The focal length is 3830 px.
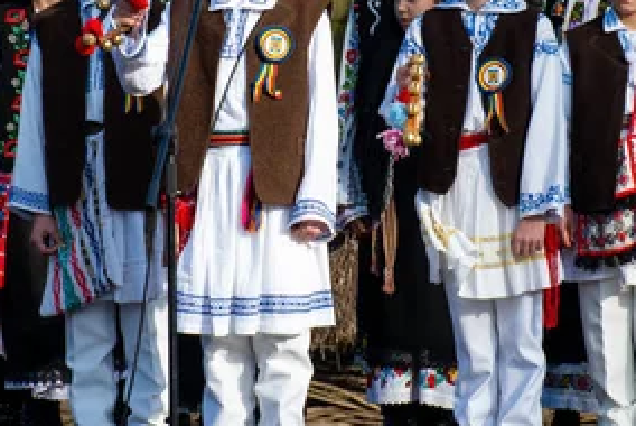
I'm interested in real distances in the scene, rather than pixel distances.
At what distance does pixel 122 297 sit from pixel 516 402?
45.0 inches

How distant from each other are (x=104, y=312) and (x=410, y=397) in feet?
5.19

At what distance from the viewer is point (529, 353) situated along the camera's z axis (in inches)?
424

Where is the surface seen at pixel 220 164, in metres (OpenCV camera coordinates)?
(-0.26, -0.13, 10.24)

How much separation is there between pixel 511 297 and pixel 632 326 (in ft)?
5.24

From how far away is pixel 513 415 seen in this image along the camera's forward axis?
10.7m

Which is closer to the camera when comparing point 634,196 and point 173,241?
point 173,241

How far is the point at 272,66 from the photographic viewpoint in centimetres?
1022

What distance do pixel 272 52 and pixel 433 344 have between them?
214 cm

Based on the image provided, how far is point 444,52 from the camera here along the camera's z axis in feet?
36.1

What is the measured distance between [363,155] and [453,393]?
806 millimetres

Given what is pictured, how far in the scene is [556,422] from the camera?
13329 millimetres

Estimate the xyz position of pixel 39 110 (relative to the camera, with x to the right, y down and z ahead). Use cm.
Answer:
(-80, -29, 1096)

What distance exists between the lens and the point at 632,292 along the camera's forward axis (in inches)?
483

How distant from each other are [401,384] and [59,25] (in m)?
1.86

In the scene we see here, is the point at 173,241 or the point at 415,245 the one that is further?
the point at 415,245

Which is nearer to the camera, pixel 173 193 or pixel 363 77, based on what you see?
pixel 173 193

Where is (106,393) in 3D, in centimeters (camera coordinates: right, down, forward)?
(-60, 51, 1086)

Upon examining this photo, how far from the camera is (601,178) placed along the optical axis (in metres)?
12.1

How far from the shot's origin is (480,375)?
10.8 meters

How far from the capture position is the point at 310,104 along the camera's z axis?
404 inches
